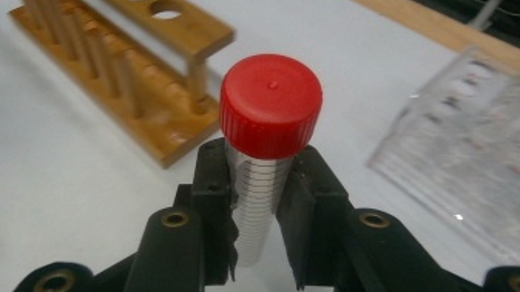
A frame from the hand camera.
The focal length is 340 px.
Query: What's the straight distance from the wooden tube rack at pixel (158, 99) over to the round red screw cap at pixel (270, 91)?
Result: 21.0 centimetres
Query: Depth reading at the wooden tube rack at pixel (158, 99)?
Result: 26.4 centimetres
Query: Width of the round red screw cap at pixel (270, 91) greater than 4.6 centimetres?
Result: no
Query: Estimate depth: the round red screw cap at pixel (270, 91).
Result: 6.5 centimetres
